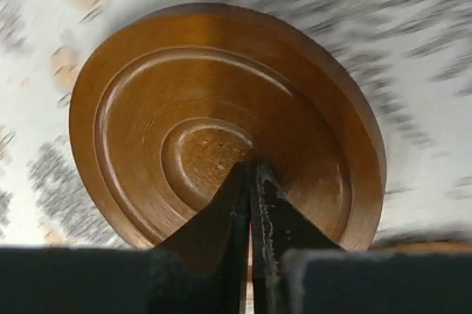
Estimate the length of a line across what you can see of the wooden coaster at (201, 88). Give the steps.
Physical size ≈ 10.3 cm
Edges: (70, 124), (377, 128)
Size in the image = √((377 − 70)² + (128 − 124)²) = 307 px
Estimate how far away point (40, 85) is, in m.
0.172
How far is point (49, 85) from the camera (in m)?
0.170
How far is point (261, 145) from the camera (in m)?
0.137
